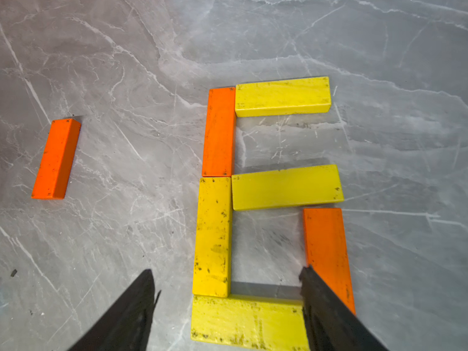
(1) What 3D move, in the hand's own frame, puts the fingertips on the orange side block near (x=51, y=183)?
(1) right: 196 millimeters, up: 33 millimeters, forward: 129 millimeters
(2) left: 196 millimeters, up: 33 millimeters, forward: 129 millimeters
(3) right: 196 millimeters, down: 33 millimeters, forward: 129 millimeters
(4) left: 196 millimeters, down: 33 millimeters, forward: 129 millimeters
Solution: (4)
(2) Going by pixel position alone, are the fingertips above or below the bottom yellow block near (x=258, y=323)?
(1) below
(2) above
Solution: (2)
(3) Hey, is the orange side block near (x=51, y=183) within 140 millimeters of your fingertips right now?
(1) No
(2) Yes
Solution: (1)
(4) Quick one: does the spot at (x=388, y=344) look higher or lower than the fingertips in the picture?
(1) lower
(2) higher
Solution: (1)
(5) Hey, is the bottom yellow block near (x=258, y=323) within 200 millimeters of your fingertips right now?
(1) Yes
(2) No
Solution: (1)
